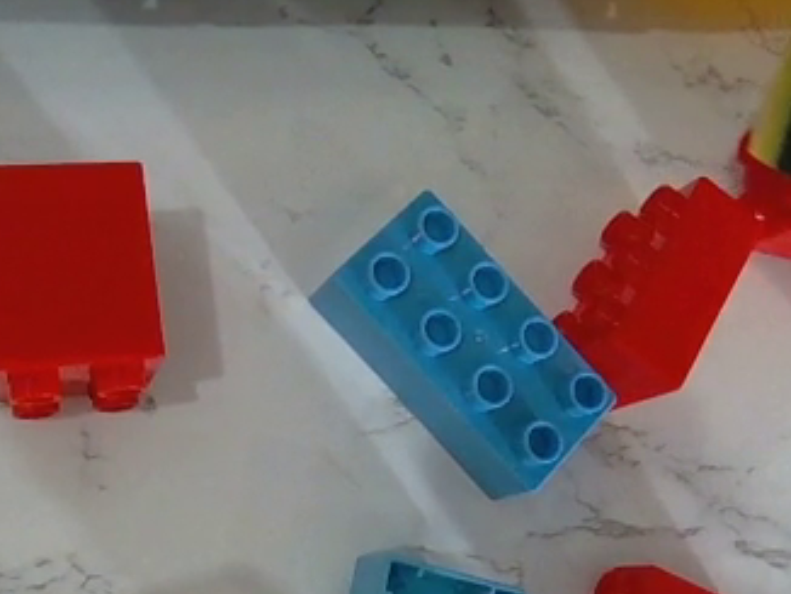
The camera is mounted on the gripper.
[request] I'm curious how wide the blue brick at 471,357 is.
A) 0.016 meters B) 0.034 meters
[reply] B
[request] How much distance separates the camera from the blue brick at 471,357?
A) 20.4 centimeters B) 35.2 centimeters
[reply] A
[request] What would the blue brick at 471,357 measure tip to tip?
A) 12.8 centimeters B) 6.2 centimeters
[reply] B
